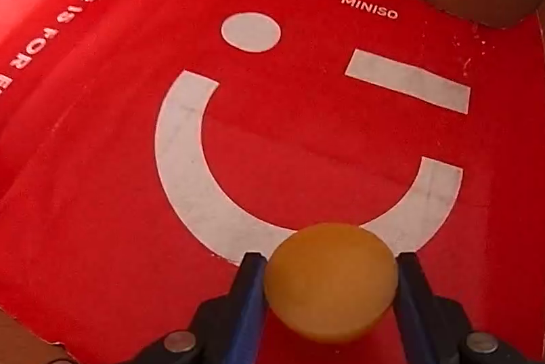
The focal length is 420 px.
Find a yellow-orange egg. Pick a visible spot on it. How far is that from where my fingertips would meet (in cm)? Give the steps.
Where the fingertips would meet: pixel (332, 273), depth ≈ 12.9 cm
Yellow-orange egg: pixel (329, 277), depth ≈ 10.5 cm
Forward = object depth − fingertip depth = 10.5 − 12.9 = -2.4 cm
Right of the fingertips ≈ -0.1 cm
Down from the fingertips ≈ -0.6 cm
Straight-line distance = √(forward² + right² + down²) = √((-2.4)² + (-0.1)² + (-0.6)²) = 2.5 cm
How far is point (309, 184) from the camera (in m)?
0.17
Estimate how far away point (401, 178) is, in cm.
17.5
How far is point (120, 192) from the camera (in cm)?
15.0
